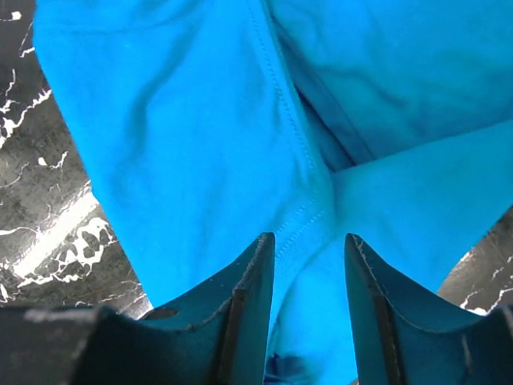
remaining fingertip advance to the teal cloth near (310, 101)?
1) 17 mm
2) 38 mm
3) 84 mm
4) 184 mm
3

